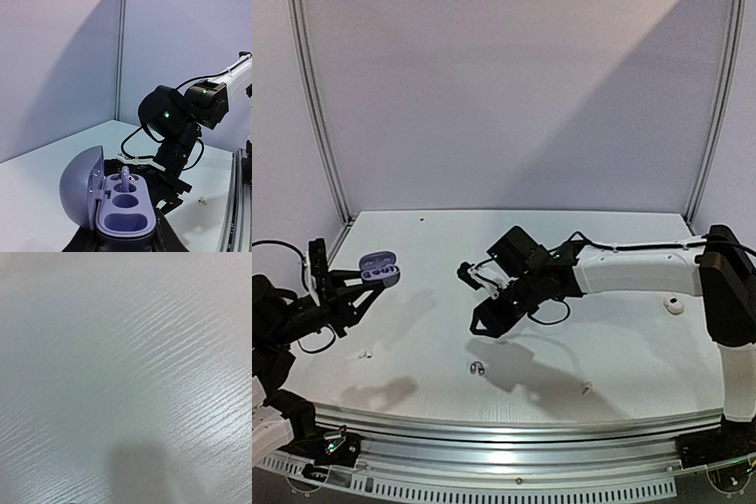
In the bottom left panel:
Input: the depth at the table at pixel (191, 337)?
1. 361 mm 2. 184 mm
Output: 2
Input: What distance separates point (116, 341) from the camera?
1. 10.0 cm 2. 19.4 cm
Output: 2
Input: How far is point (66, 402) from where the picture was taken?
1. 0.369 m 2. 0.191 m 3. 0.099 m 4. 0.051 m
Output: 2
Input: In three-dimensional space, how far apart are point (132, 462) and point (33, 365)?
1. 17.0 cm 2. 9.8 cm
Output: 2
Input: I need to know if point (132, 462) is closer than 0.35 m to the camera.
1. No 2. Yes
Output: 2
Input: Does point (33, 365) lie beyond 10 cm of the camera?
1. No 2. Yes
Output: 2
